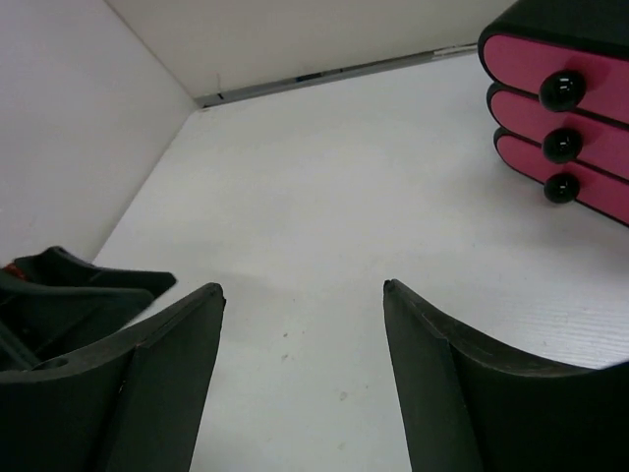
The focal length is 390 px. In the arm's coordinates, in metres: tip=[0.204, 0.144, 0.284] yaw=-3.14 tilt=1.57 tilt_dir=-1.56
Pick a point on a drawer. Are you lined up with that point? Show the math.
Drawer: pixel (571, 137)
Going straight down, the gripper lands at: (454, 436)
Offset right in the image ≈ 0.160 m
Offset up in the image ≈ 0.183 m
Image right, in the arm's axes = (cos(yaw), sin(yaw)) = (cos(-3.14), sin(-3.14)) = (-1.000, -0.002)
Image up, in the arm's axes = (-sin(yaw), cos(yaw)) = (0.002, -1.000)
Move = offset right × image right + offset up × image up = 0.160 × (-1.000, -0.002) + 0.183 × (0.002, -1.000) = (-0.160, -0.183) m
Goal = tip + move = (0.204, 0.144) + (-0.160, -0.183) = (0.044, -0.039) m
Length of the move = √((-0.160)² + (-0.183)²) = 0.243 m
Lined up (within 0.02 m)? 0.243 ≥ 0.02, so no
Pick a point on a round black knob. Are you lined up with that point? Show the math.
Round black knob: pixel (562, 90)
Going straight down, the gripper lands at: (454, 436)
Offset right in the image ≈ 0.152 m
Offset up in the image ≈ 0.175 m
Image right, in the arm's axes = (cos(yaw), sin(yaw)) = (cos(-3.14), sin(-3.14)) = (-1.000, -0.002)
Image up, in the arm's axes = (-sin(yaw), cos(yaw)) = (0.002, -1.000)
Move = offset right × image right + offset up × image up = 0.152 × (-1.000, -0.002) + 0.175 × (0.002, -1.000) = (-0.152, -0.175) m
Goal = tip + move = (0.204, 0.144) + (-0.152, -0.175) = (0.052, -0.031) m
Length of the move = √((-0.152)² + (-0.175)²) = 0.232 m
Lined up (within 0.02 m)? 0.232 ≥ 0.02, so no
